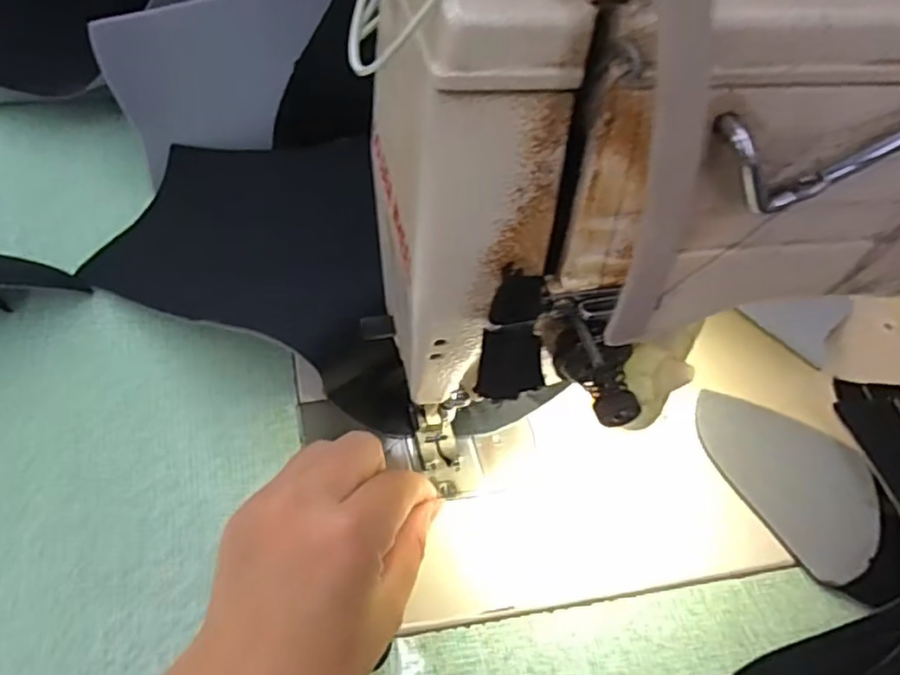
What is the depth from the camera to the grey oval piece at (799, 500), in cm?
32.2
